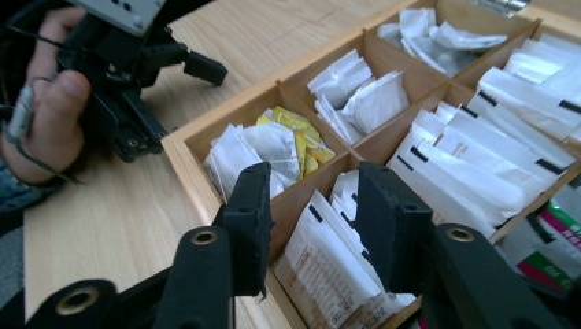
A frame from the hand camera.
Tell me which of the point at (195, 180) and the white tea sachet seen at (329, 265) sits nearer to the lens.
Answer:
The white tea sachet seen at (329, 265) is closest.
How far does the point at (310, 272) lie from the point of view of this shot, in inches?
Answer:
Around 5.7 inches.
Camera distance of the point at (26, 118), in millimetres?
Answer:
Somewhere near 201 millimetres.
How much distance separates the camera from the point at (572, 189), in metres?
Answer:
Maybe 0.115 metres.
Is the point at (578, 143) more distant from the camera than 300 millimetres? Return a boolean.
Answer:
False
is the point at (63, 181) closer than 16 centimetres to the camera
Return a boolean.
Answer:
False
